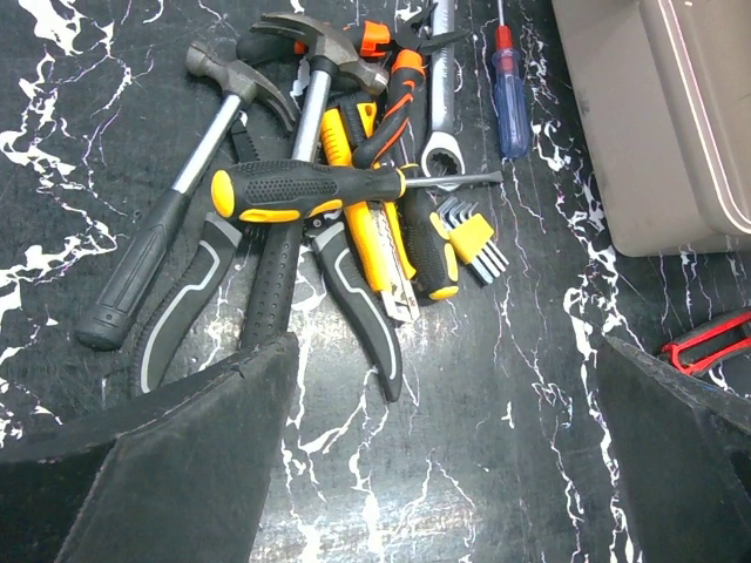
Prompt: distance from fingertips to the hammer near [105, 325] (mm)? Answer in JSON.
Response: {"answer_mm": 169}

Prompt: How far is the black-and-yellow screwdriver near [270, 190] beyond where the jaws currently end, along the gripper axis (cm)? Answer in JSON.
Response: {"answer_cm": 9.7}

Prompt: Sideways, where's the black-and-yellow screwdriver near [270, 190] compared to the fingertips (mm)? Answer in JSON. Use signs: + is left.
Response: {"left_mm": 80}

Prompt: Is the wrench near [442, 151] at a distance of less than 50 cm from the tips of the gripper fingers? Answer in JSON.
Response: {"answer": true}

